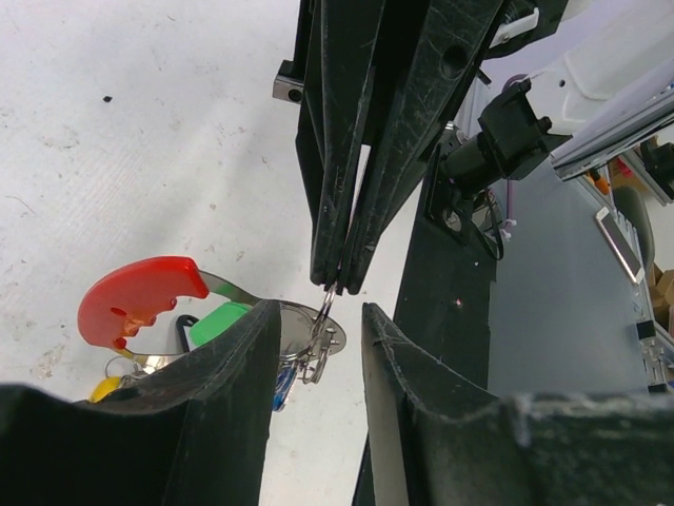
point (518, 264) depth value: 0.62 metres
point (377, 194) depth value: 0.15 metres
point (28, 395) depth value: 0.03 metres
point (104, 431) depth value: 0.04 metres
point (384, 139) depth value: 0.15 metres
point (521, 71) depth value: 0.75 metres
